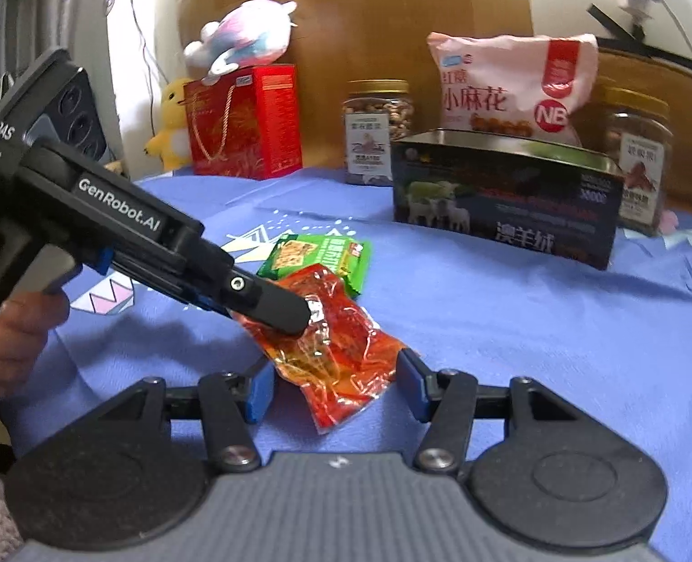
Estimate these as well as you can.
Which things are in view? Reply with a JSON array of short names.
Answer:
["gripper", "orange-red shiny packet", "green packet", "black box", "red gift box", "jar", "jar", "pink snack bag", "yellow plush toy", "pink and blue plush toy", "black hand-held device", "hand", "blue cloth"]
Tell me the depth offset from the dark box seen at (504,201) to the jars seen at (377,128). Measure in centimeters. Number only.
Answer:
18.6
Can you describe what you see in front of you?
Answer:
I see a gripper in front of a small shiny wrapped packet on a blue cloth, with a hand-held black device reaching in from the left and snack packaging, jars, boxes and plush toys behind.
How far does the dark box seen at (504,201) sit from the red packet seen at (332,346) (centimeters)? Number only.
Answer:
18.9
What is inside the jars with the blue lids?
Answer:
The jars have gold-coloured lids, not blue ones.
